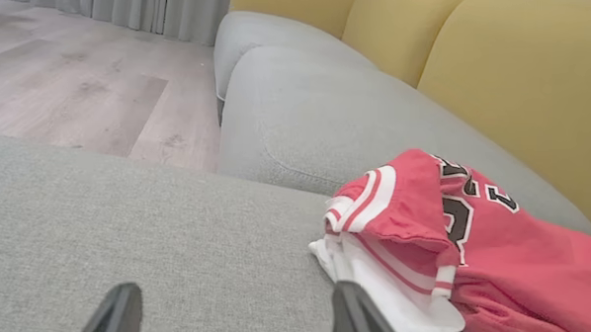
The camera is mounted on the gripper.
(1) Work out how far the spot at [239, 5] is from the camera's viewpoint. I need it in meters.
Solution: 2.964 meters
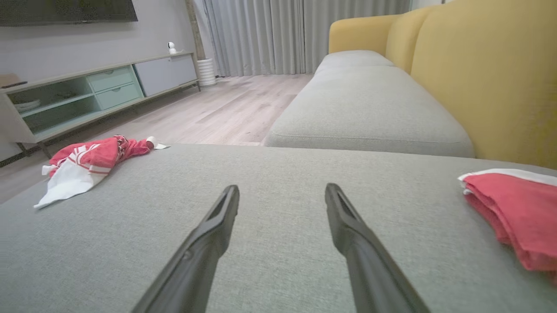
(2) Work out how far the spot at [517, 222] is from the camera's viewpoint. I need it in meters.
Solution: 0.185 meters
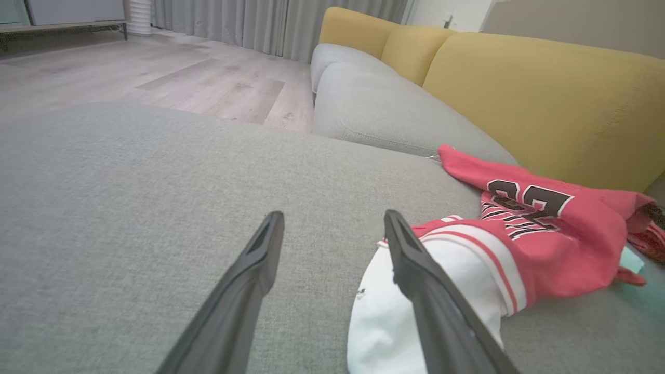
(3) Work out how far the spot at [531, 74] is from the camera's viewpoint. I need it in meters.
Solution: 0.786 meters
